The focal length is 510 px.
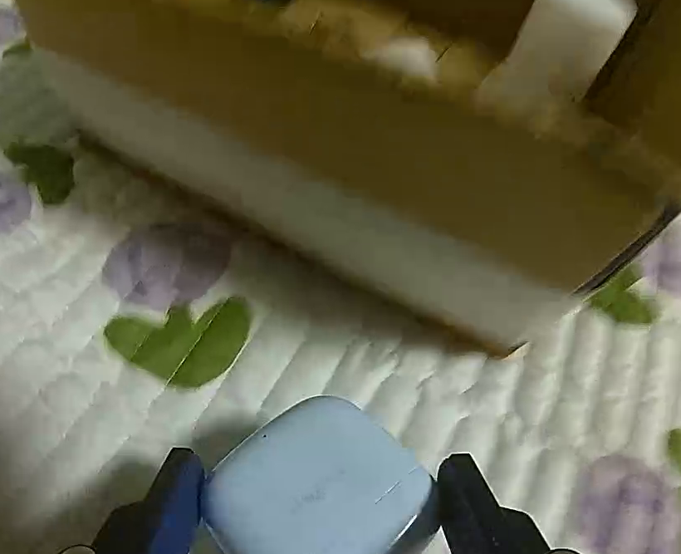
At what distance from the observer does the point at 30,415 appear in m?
0.13

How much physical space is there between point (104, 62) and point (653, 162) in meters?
0.15

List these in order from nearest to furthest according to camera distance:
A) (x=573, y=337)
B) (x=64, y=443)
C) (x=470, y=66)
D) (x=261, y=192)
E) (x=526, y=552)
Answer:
(x=526, y=552) → (x=64, y=443) → (x=261, y=192) → (x=573, y=337) → (x=470, y=66)

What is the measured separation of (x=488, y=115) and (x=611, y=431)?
0.12 meters

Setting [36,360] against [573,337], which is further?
[573,337]

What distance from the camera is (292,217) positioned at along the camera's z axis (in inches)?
6.30

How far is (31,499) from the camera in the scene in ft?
0.38

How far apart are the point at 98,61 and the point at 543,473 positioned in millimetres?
196

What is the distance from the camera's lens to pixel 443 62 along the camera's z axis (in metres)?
0.25

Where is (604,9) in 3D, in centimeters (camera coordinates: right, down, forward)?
(8.6, -9.0, 13.6)

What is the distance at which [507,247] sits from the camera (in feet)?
0.41

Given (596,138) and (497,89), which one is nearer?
(596,138)

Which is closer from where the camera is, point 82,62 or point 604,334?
point 82,62

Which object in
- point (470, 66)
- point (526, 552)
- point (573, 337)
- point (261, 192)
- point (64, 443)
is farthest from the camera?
point (470, 66)

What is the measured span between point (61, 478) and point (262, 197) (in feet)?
0.35

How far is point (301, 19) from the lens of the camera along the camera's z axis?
257mm

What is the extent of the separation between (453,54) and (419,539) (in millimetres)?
243

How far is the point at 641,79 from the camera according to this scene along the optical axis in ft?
0.55

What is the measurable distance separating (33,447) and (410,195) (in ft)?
0.42

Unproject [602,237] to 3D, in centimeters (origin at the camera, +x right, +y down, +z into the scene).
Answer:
(5.9, -1.0, 10.6)

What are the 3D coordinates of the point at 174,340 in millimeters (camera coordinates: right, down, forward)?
(-54, 20, 160)

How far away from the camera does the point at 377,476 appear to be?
9.8cm

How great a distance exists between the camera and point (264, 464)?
0.10 metres
